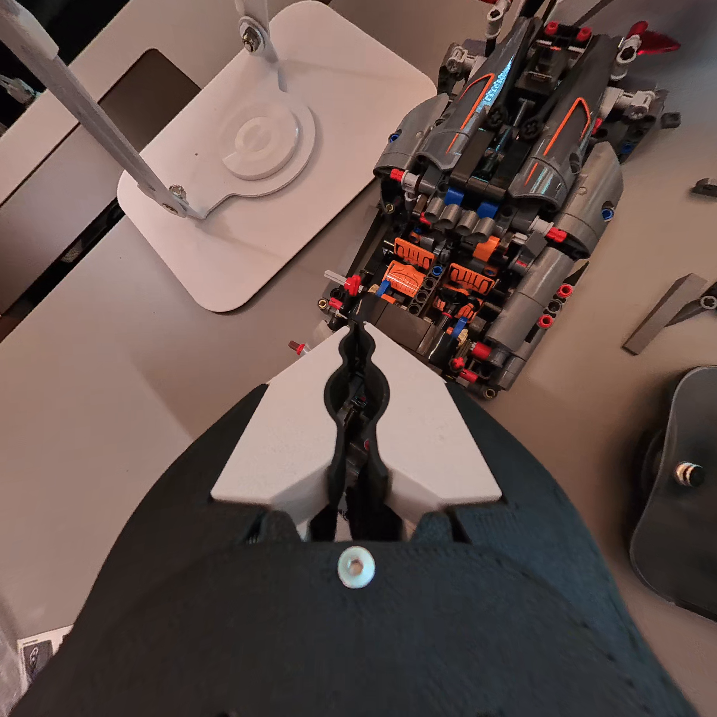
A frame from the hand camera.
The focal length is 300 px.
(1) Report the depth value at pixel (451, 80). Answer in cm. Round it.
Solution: 18 cm.
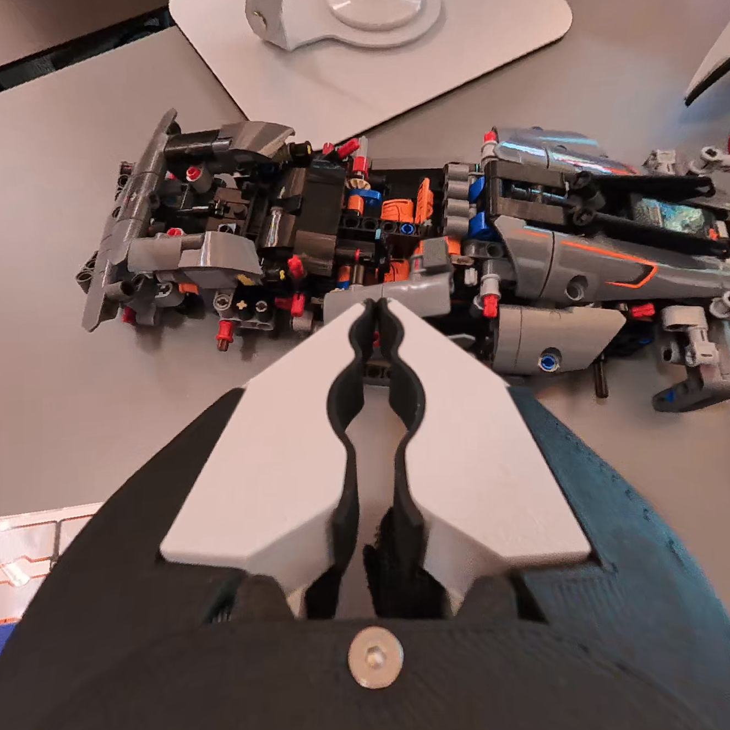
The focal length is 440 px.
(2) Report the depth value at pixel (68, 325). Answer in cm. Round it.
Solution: 21 cm.
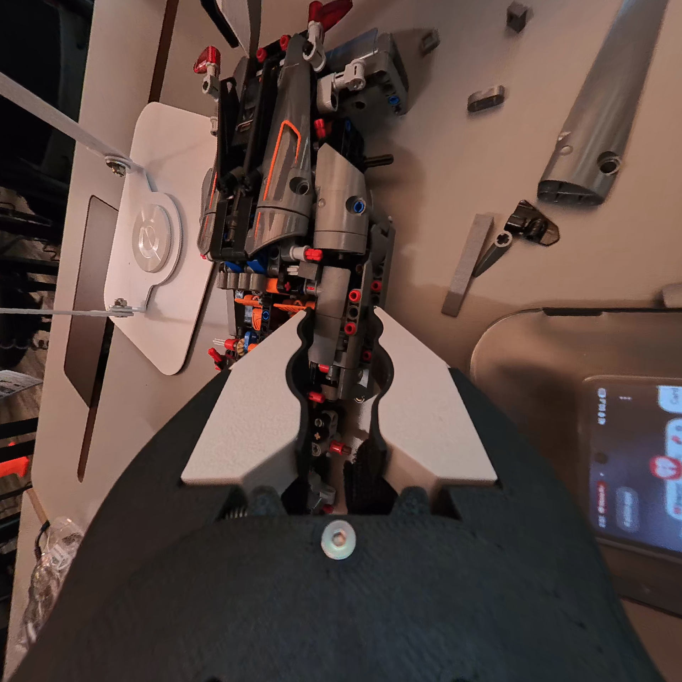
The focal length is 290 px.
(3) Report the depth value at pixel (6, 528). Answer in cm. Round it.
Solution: 64 cm.
